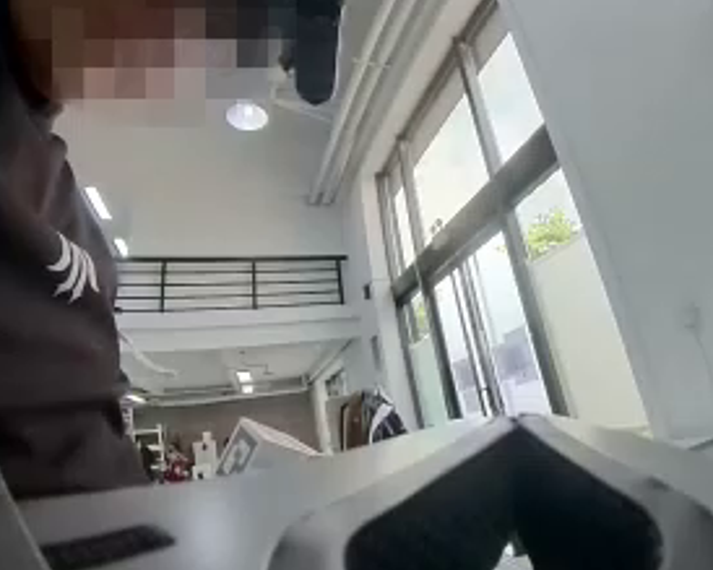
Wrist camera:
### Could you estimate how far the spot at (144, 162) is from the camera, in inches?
That's 219.8 in.

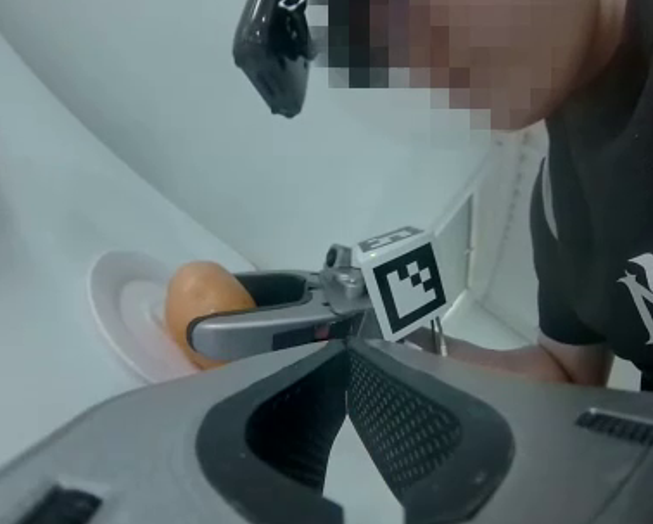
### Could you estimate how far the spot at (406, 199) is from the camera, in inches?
That's 46.7 in.

